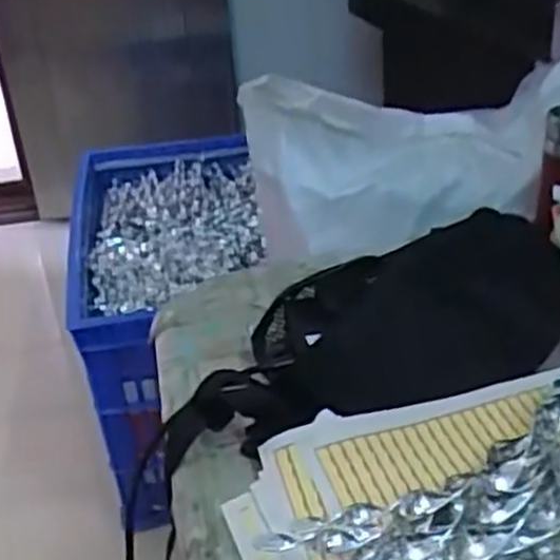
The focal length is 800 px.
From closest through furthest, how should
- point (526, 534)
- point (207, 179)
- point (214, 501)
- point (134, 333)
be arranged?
point (526, 534) < point (214, 501) < point (134, 333) < point (207, 179)

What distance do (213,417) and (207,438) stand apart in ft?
0.047

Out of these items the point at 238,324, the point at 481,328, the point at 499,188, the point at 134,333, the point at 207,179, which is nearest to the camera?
the point at 481,328

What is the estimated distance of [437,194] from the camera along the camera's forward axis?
815 mm

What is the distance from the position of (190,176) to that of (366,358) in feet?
4.306

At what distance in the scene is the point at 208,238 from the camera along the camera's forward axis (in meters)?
1.486

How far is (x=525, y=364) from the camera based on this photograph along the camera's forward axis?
56.7 centimetres

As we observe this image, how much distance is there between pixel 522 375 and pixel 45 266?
2247mm

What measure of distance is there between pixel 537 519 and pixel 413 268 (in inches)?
9.65

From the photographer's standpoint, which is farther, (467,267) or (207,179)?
(207,179)

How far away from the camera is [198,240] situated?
58.50 inches

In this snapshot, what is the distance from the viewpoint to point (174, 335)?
2.233 ft

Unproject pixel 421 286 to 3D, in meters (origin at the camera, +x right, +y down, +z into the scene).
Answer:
(0.103, 0.005, 0.580)

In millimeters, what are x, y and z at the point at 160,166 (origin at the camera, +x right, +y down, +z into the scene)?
(-269, -257, 1834)

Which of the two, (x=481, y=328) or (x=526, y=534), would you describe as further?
(x=481, y=328)

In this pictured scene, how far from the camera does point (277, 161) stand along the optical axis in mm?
882

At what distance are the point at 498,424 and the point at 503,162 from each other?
39.0cm

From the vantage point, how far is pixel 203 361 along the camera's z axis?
2.074 ft

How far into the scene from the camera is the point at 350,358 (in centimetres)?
54.2

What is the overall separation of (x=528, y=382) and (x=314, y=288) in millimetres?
170

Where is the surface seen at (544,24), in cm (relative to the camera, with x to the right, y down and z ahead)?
(79.9, -77.1, 239.4)

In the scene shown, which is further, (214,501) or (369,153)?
(369,153)

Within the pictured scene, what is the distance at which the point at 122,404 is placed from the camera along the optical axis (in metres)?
1.274
